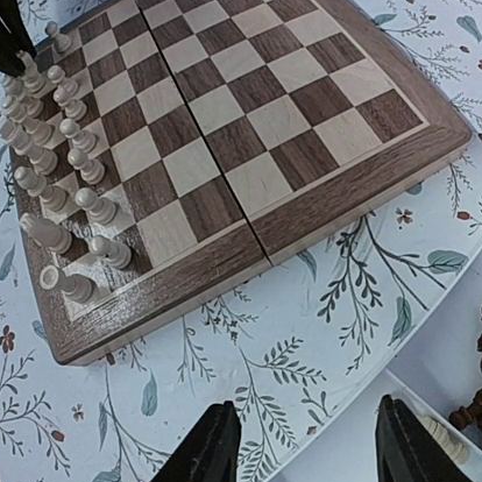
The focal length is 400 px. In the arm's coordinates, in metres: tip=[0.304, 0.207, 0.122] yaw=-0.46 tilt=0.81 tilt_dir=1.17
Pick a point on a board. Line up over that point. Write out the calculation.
Board: at (257, 117)
Spot straight below the gripper: (318, 390)
Gap right in the image ≈ -0.031 m
Gap up in the image ≈ 0.158 m
Image right, in the arm's axes = (cos(yaw), sin(yaw)) = (cos(-0.46), sin(-0.46)) = (0.896, -0.444)
Image up, in the arm's axes = (-sin(yaw), cos(yaw)) = (0.444, 0.896)
Move = gap right * image right + gap up * image up = -0.031 * (0.896, -0.444) + 0.158 * (0.444, 0.896) = (0.042, 0.155) m
New position = tip + move = (0.304, 0.207) + (0.042, 0.155) = (0.346, 0.362) m
Length of the move = sqrt(0.042^2 + 0.155^2) = 0.161 m
Lined up already (within 0.02 m)? 0.161 >= 0.02, so no
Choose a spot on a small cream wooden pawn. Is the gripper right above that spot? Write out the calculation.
Small cream wooden pawn: at (77, 288)
Spot straight below the gripper: (318, 390)
Gap right in the image ≈ -0.130 m
Gap up in the image ≈ 0.051 m
Image right, in the arm's axes = (cos(yaw), sin(yaw)) = (cos(-0.46), sin(-0.46)) = (0.896, -0.444)
Image up, in the arm's axes = (-sin(yaw), cos(yaw)) = (0.444, 0.896)
Move = gap right * image right + gap up * image up = -0.130 * (0.896, -0.444) + 0.051 * (0.444, 0.896) = (-0.094, 0.103) m
New position = tip + move = (0.304, 0.207) + (-0.094, 0.103) = (0.210, 0.310) m
Length of the move = sqrt((-0.094)^2 + 0.103^2) = 0.139 m
Lined up (within 0.02 m)? 0.139 >= 0.02, so no
